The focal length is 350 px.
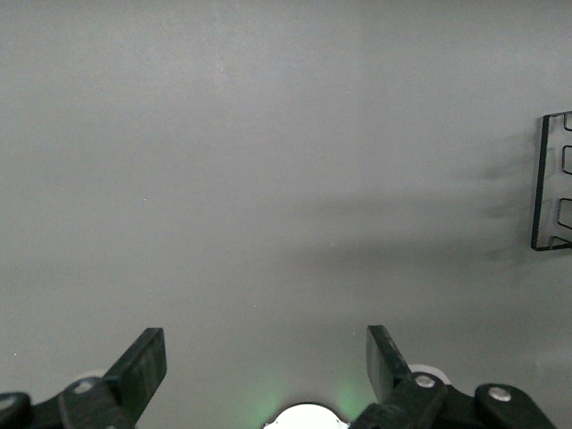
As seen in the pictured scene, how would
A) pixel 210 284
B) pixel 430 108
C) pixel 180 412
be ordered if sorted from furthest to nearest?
1. pixel 180 412
2. pixel 210 284
3. pixel 430 108

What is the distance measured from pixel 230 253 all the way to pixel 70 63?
1.271 ft

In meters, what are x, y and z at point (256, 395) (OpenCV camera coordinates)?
(-0.065, 0.360, 0.700)

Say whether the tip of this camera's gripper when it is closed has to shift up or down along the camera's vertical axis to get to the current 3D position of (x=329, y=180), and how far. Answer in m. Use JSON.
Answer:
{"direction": "up", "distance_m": 0.125}

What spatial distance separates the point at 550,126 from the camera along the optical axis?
21.20 inches

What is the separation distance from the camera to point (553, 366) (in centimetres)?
66.5

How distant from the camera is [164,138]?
1.825ft

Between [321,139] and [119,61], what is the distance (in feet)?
1.09

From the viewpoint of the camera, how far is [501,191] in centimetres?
57.0

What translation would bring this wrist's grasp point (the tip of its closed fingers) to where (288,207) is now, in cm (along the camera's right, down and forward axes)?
(0.9, -8.0, 42.1)

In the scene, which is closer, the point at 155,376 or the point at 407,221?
the point at 155,376

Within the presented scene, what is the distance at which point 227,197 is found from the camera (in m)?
0.58

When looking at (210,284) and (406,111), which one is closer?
(406,111)

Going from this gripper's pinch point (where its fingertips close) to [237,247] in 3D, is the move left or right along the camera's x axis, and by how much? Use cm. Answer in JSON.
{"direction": "left", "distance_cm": 8.0}

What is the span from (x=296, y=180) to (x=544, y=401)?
668mm

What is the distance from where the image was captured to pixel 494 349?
0.66 metres

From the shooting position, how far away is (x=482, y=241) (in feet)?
1.96

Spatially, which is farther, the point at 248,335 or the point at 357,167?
the point at 248,335

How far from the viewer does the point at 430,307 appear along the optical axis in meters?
0.63

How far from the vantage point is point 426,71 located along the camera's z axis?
51.9 centimetres

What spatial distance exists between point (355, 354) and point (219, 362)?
0.872ft

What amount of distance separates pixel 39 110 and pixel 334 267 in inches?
21.58

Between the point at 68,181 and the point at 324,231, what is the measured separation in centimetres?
44.2

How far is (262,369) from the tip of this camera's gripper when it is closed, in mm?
570

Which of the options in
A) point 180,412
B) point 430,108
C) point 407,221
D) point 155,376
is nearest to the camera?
point 155,376

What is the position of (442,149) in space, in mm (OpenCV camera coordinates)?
(247, -110, 552)

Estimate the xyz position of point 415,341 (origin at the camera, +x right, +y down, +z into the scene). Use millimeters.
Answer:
(240, 235, 655)
